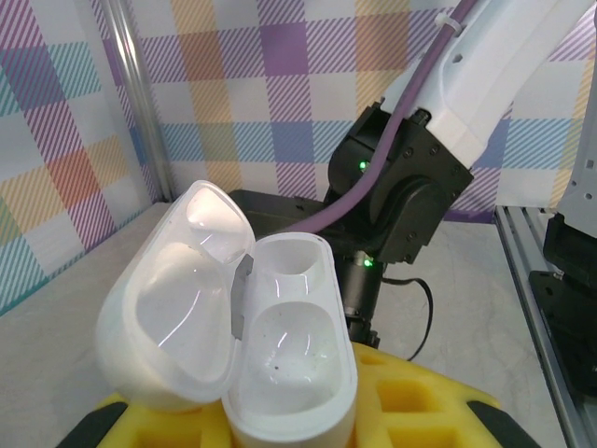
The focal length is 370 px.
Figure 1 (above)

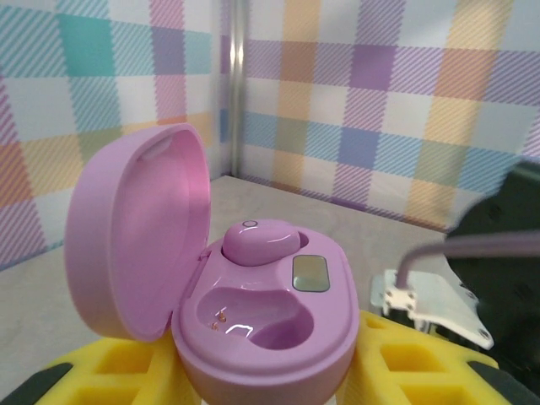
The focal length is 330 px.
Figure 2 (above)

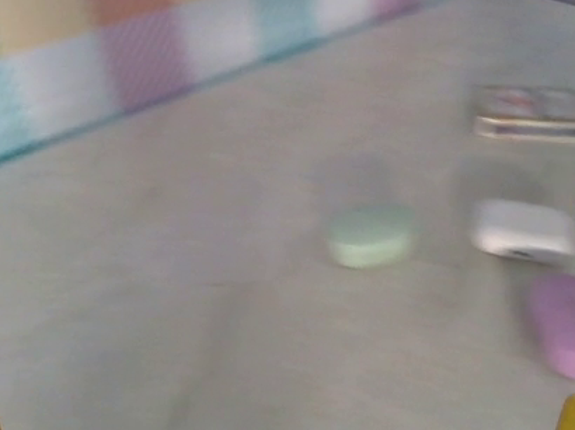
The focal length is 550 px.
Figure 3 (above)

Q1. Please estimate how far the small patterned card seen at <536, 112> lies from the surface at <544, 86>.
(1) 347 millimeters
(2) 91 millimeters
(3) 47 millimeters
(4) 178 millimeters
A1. 2

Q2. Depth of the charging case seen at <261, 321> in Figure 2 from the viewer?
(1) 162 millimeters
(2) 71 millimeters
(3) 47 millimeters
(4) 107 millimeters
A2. 2

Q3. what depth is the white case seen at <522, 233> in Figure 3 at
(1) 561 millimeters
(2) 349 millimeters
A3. 2

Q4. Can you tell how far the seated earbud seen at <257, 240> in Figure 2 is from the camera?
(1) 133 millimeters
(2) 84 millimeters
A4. 2

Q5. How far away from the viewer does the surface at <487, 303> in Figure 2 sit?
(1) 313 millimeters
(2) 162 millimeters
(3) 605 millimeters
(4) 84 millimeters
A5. 2

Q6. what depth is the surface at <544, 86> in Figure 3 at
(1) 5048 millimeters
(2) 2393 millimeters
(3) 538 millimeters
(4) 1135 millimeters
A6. 3

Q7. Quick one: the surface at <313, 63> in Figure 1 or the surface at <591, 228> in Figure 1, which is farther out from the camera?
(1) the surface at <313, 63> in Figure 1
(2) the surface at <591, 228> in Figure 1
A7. 1

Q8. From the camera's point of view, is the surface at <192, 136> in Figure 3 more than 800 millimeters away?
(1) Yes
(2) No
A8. 2

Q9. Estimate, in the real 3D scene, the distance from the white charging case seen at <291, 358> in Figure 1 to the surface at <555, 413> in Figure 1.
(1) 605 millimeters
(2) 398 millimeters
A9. 2

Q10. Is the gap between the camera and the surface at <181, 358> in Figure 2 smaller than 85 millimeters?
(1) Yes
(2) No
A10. 1

